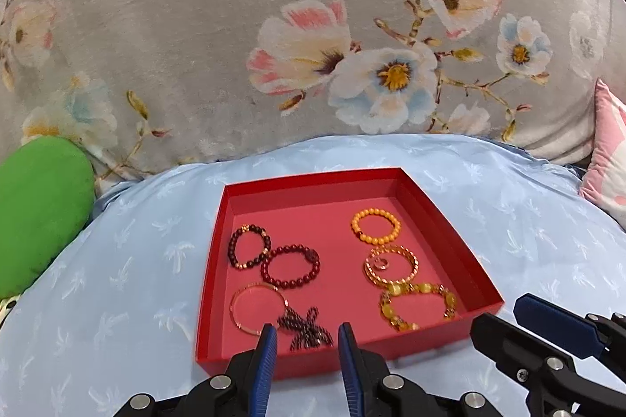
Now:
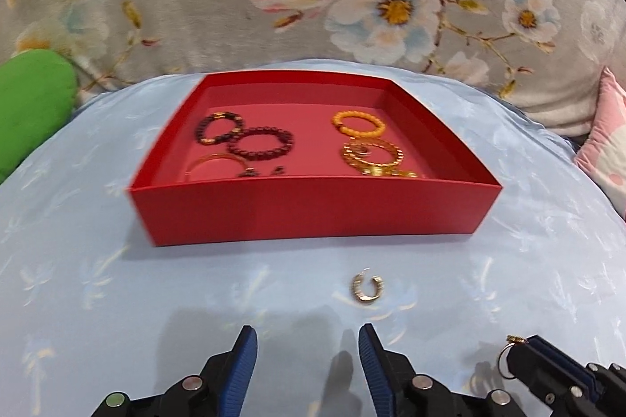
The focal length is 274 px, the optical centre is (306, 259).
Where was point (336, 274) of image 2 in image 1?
hidden
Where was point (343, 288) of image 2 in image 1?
hidden
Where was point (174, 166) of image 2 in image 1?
[219, 304]
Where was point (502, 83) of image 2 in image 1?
[503, 126]
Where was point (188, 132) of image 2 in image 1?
[222, 260]
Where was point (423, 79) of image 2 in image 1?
[429, 145]
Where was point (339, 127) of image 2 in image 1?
[359, 234]
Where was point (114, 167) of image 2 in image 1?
[157, 292]
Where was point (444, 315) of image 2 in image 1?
hidden
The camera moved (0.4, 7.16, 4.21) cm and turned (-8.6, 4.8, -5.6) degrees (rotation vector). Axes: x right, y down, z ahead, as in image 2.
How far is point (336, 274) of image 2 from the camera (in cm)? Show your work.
Same point in image 1: hidden, so can't triangulate
Estimated depth ≈ 15.9 cm
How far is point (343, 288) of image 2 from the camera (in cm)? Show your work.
Same point in image 1: hidden, so can't triangulate
Estimated depth ≈ 15.5 cm
